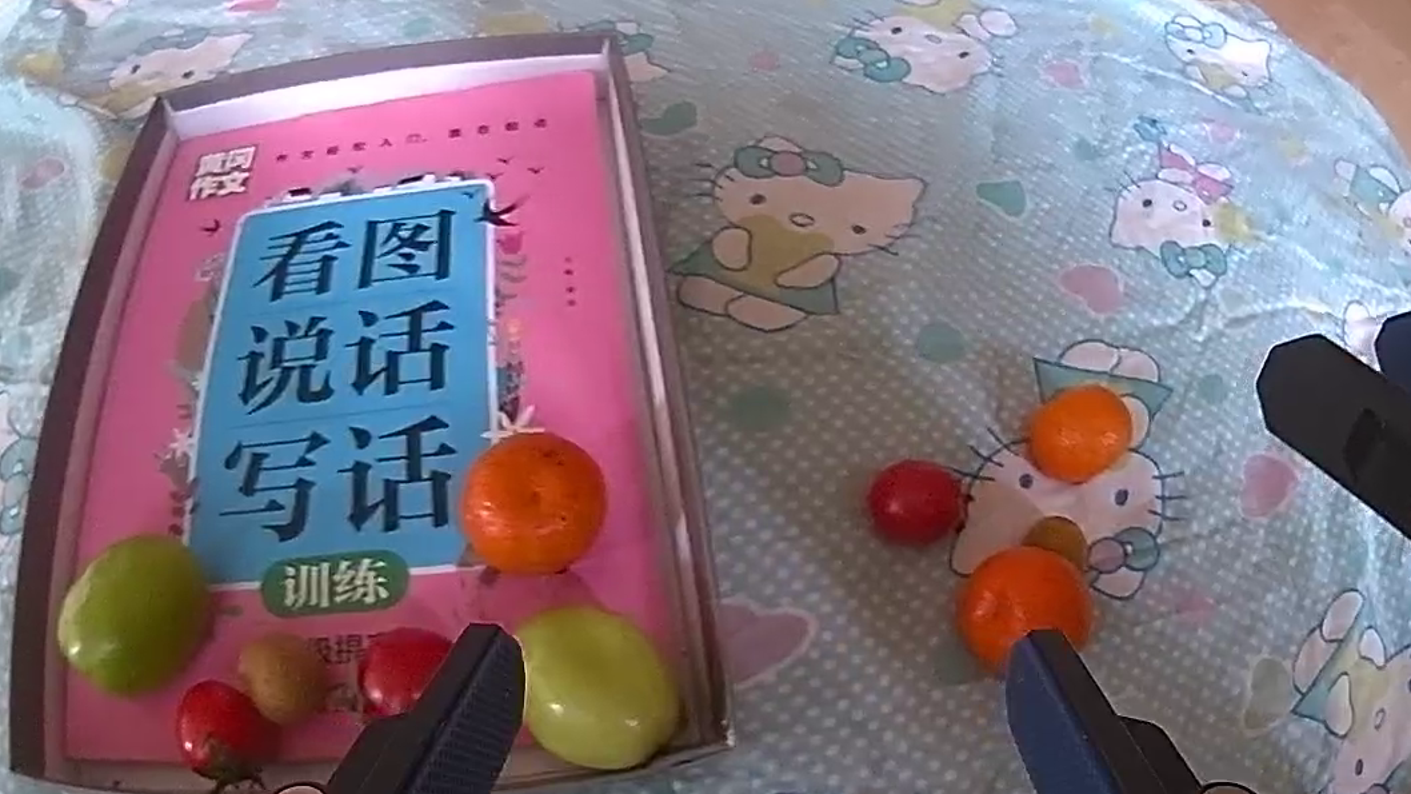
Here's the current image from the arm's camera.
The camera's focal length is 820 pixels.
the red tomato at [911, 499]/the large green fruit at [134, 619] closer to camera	the large green fruit
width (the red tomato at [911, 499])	32 mm
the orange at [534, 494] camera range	218 mm
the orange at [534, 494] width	41 mm
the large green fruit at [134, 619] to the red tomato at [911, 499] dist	244 mm
